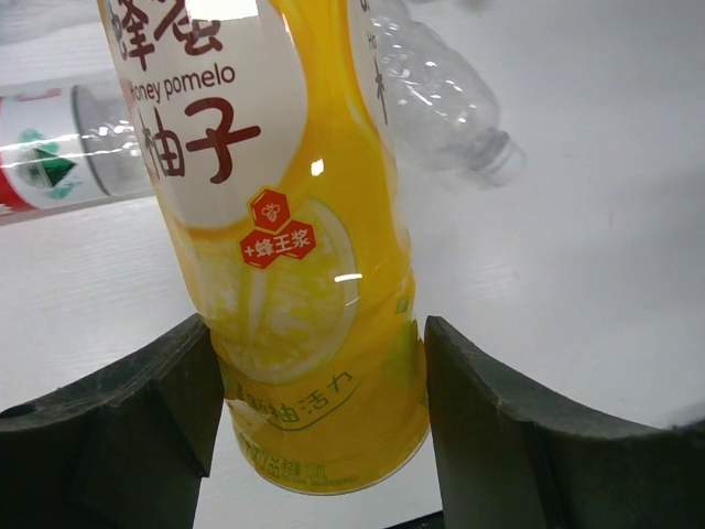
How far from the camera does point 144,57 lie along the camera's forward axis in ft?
0.28

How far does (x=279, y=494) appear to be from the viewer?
0.36 meters

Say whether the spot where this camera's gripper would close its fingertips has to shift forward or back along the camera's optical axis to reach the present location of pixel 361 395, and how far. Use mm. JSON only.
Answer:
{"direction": "back", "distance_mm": 37}

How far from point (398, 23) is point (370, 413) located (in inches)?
9.78

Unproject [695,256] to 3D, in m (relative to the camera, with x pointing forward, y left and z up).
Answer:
(0.424, -0.301, 0.007)

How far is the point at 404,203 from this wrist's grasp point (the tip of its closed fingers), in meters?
0.22

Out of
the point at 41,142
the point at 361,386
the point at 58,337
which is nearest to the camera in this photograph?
the point at 361,386

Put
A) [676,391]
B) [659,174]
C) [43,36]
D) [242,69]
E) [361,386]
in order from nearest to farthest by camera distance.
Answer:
[242,69]
[361,386]
[43,36]
[659,174]
[676,391]

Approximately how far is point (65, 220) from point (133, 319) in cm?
7.6

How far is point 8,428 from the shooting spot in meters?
0.06

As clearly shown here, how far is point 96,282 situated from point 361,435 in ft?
0.85

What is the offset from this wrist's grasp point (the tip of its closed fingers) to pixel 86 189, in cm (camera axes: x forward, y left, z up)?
(10.6, 13.6, 5.9)

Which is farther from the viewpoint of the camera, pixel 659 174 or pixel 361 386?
pixel 659 174

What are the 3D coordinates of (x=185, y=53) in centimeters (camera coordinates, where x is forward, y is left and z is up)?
(8.3, 2.9, 3.7)

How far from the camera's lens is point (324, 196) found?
95 mm

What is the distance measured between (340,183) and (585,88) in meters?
0.35

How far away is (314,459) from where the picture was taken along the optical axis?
0.12 m

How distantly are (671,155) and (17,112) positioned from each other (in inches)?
18.36

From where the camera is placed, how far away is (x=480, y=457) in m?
0.09

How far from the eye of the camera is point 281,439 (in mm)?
116

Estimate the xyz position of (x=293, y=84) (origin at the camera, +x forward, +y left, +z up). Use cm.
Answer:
(8.6, 1.1, 3.2)

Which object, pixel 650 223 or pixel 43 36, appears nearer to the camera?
pixel 43 36

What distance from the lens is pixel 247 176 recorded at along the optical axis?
9.0 centimetres

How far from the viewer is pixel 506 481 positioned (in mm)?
72

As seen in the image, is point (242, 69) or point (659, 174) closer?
point (242, 69)

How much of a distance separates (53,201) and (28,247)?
2.49 inches

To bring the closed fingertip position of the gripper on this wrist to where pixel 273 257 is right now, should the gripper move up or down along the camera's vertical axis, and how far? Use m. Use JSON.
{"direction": "up", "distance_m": 0.020}
